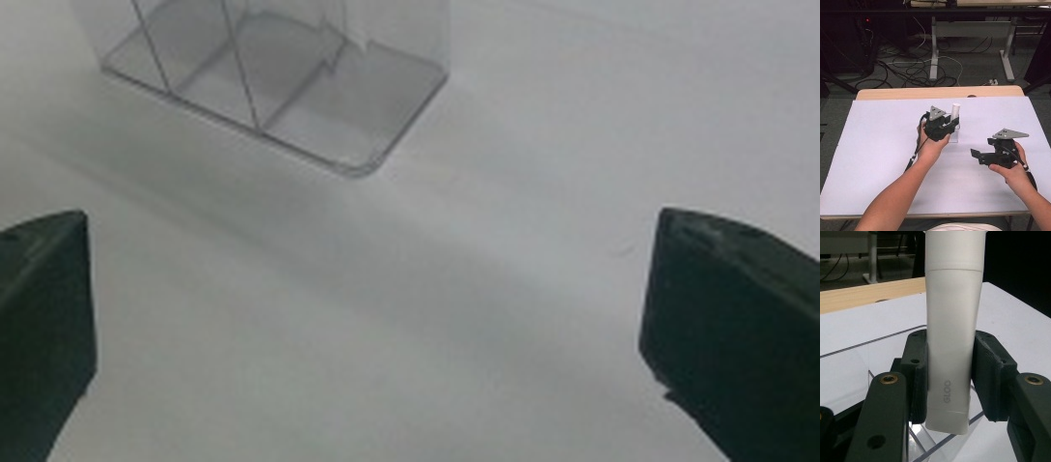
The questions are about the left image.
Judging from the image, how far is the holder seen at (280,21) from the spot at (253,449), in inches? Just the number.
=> 4.4
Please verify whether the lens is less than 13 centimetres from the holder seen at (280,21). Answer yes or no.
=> no
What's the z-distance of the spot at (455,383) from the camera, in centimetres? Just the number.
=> 19.1
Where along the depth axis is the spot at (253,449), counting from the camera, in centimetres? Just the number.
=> 18.1
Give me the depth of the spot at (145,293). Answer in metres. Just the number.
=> 0.210
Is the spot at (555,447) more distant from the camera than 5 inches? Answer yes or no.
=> yes
